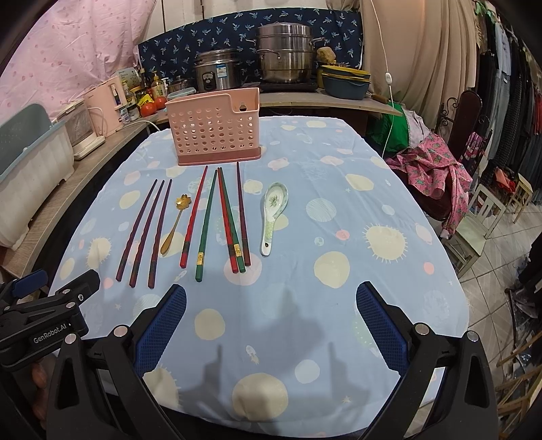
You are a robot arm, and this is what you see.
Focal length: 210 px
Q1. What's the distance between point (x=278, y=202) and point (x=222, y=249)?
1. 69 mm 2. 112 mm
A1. 2

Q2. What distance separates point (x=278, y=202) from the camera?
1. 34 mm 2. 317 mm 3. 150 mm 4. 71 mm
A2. 2

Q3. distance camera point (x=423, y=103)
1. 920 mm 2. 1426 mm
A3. 1

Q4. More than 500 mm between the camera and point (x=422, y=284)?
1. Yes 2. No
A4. 2

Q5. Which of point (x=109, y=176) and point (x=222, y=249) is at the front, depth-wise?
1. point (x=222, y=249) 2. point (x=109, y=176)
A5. 1

